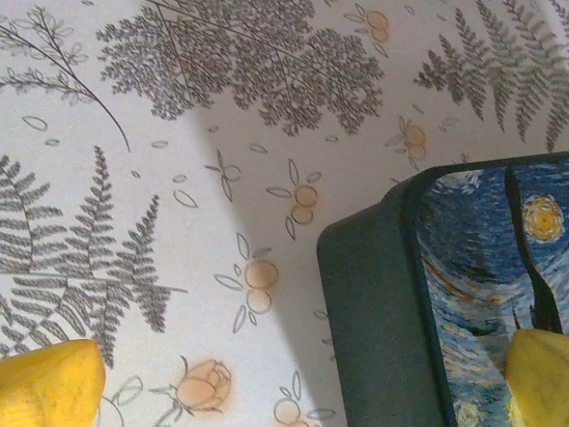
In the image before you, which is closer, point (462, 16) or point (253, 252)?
point (253, 252)

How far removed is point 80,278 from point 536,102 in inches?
9.04

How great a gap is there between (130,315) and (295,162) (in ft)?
0.284

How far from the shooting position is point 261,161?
0.545ft

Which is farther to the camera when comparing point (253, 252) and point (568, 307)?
point (253, 252)

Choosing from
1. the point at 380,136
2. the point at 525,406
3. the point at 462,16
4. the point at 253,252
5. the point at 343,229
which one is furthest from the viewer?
the point at 462,16

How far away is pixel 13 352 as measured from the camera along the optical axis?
0.441ft

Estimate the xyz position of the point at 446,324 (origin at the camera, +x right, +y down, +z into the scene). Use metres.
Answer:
(0.037, 0.026, 0.092)

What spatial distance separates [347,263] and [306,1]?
0.415 ft

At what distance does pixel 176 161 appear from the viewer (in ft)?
0.519

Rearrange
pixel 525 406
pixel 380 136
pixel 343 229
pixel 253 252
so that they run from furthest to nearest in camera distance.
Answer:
pixel 380 136 → pixel 253 252 → pixel 343 229 → pixel 525 406

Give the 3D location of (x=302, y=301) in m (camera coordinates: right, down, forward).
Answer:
(0.007, 0.034, 0.159)

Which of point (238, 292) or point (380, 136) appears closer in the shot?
point (238, 292)

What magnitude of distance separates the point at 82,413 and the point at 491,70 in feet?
0.734

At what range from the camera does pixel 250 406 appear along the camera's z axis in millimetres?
148

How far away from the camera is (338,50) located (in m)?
0.184

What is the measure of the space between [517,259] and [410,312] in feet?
0.102

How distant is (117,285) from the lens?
145 mm

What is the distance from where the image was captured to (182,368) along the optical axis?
14.5 cm

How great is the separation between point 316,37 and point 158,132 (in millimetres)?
84

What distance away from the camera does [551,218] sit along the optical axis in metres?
0.103

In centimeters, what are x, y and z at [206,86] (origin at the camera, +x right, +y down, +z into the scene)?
(-3.2, -5.2, 16.6)

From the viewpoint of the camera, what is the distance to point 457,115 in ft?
0.635
